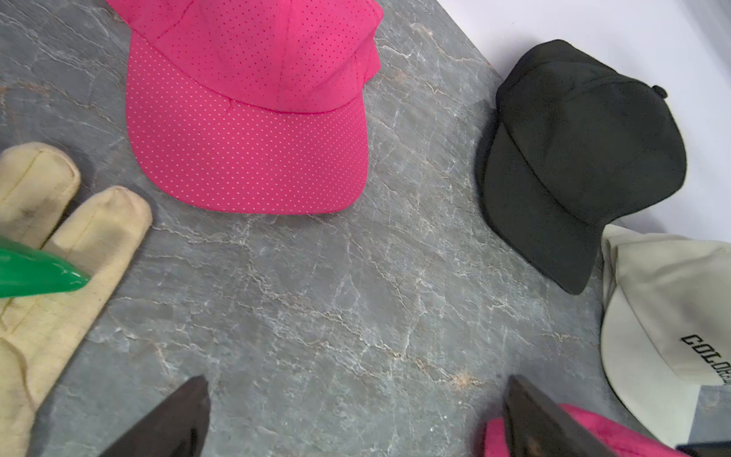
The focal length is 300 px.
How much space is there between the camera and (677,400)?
376mm

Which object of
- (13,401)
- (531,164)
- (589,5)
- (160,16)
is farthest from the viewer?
(589,5)

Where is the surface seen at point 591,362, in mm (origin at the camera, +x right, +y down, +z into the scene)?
(255, 143, 356)

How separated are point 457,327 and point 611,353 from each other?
0.232 m

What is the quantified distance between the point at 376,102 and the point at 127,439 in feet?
0.939

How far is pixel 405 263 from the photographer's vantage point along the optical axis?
0.858ft

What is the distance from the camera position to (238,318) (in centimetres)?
18.6

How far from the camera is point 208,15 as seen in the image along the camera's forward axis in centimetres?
18.0

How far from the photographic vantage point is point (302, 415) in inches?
7.50

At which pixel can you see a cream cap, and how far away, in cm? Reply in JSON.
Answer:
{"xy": [678, 311], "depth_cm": 36.3}

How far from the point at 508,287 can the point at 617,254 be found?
7.84 inches

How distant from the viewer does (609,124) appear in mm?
291

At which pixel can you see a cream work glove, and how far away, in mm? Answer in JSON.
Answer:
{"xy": [71, 337], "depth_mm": 140}

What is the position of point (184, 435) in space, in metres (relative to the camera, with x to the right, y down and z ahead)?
(-0.053, 0.056, 0.085)

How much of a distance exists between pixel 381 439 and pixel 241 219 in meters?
0.174

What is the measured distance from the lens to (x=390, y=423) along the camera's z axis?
0.219 m

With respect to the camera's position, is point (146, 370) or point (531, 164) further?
point (531, 164)

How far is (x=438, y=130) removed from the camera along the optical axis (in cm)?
32.8

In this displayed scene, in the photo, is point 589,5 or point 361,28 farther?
point 589,5
